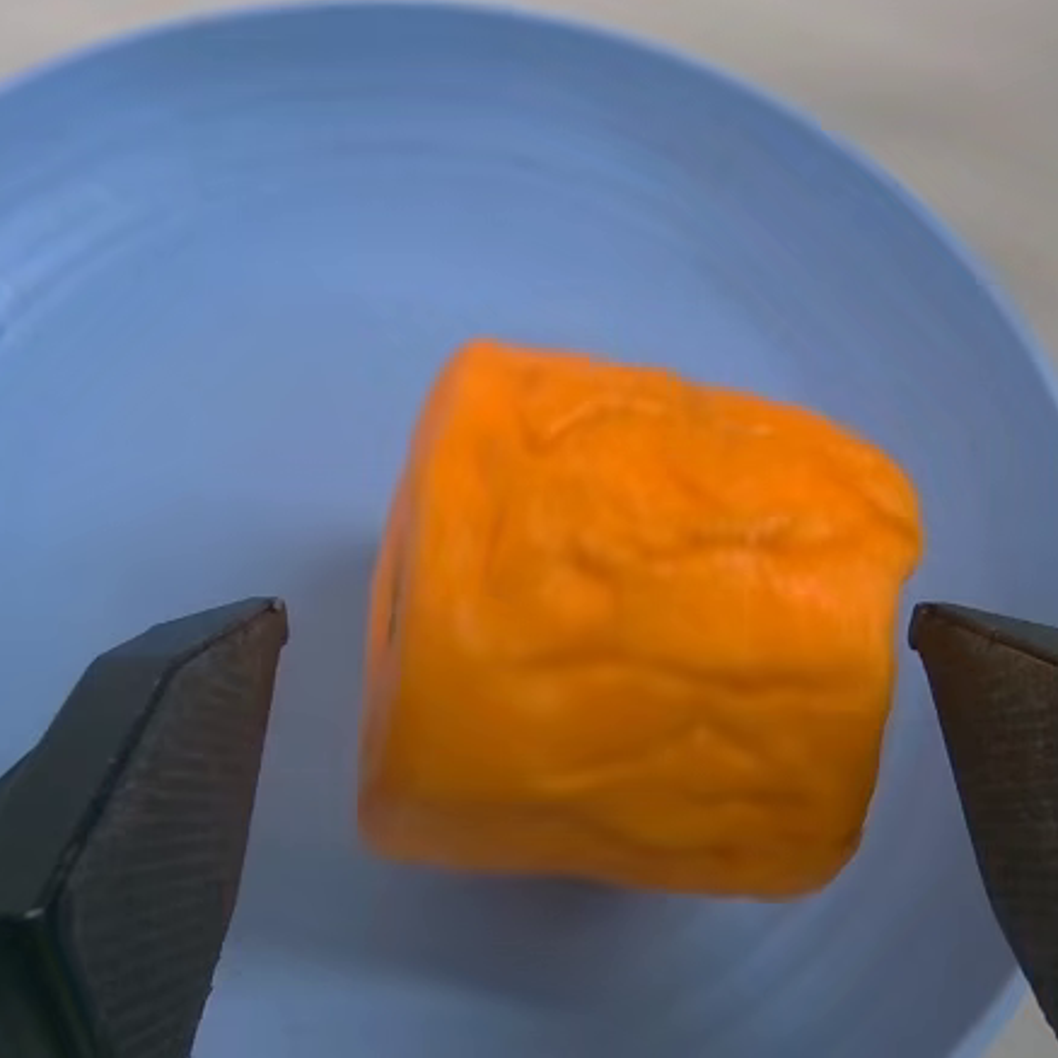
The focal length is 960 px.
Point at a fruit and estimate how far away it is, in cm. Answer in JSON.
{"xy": [634, 614], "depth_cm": 8.5}
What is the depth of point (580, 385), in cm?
9.6
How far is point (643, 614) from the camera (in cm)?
8.5
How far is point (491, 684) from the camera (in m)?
0.084
